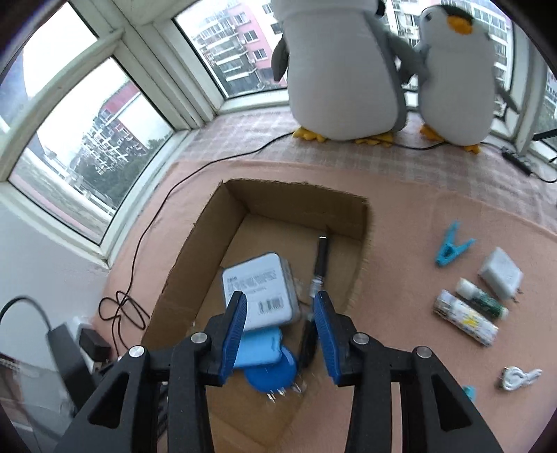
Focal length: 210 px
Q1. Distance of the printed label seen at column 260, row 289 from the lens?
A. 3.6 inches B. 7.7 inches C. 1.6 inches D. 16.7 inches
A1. B

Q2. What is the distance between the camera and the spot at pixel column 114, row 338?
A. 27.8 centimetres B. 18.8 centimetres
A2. A

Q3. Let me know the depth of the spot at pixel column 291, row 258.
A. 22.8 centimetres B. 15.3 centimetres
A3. A

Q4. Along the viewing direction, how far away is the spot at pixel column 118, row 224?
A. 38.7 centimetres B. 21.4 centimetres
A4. A

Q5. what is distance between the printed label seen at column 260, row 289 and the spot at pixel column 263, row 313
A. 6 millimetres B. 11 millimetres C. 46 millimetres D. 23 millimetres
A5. D

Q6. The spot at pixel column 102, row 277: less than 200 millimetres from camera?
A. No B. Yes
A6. A

